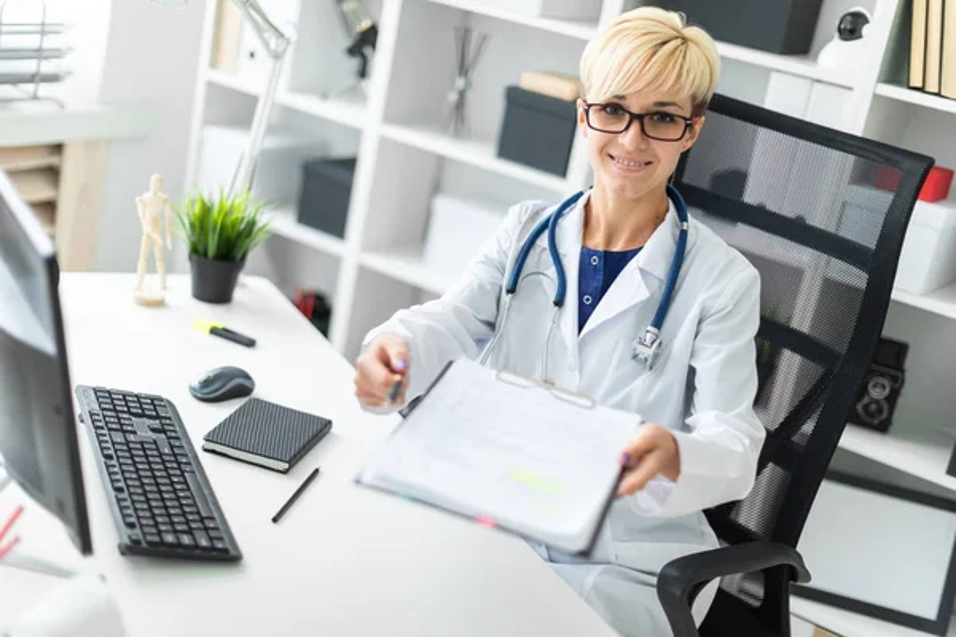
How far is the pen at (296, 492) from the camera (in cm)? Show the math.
Opposite edges: (319, 468), (272, 523)
Actual size parallel to the image plane ≈ 9.2 cm
Size in pixels = sqrt((319 - 272)^2 + (523 - 468)^2) = 72 px
Focal length ≈ 1290 px
Depth = focal length * actual size / size in pixels = 1290 * 9.2 / 72 = 164.8 cm
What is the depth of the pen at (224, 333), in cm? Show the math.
Opposite edges: (194, 322), (256, 344)
Actual size parallel to the image plane ≈ 10.9 cm
Size in pixels = sqrt((256 - 194)^2 + (344 - 322)^2) = 66 px
Depth = focal length * actual size / size in pixels = 1290 * 10.9 / 66 = 213.0 cm
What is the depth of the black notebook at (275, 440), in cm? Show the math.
Opposite edges: (202, 448), (331, 422)
Actual size parallel to the image plane ≈ 17.9 cm
Size in pixels = sqrt((331 - 202)^2 + (448 - 422)^2) = 132 px
Depth = focal length * actual size / size in pixels = 1290 * 17.9 / 132 = 174.9 cm
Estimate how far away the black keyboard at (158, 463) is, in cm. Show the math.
Opposite edges: (77, 386), (240, 560)
Actual size parallel to the image plane ≈ 29.0 cm
Size in pixels = sqrt((240 - 77)^2 + (560 - 386)^2) = 238 px
Depth = focal length * actual size / size in pixels = 1290 * 29.0 / 238 = 157.2 cm
